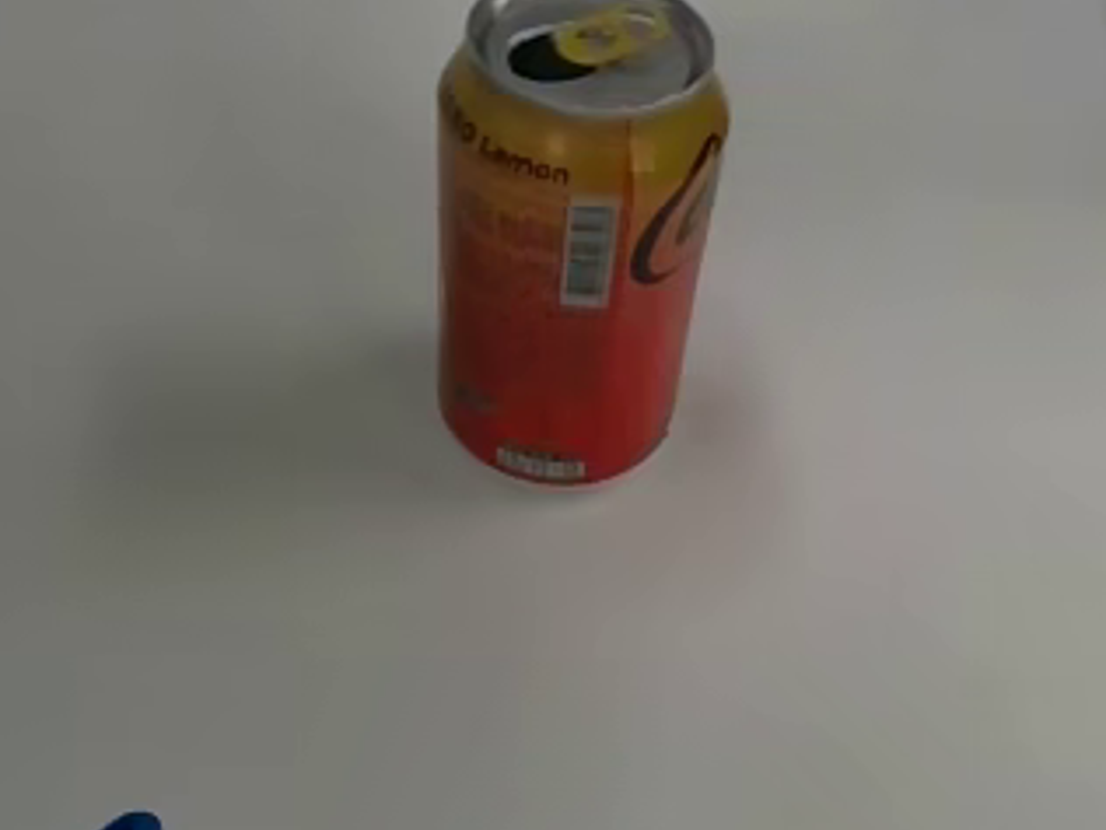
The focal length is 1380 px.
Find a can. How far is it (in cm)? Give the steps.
Pixel: (579, 162)
Edge pixels: (442, 227), (705, 227)
Size in pixels = 705 - 442 = 263 px
Real size ~ 6.0 cm
Depth = focal length * real size / size in pixels = 1380 * 6.0 / 263 = 31.5 cm
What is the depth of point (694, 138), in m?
0.297
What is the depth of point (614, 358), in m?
0.334
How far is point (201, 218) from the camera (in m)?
0.415
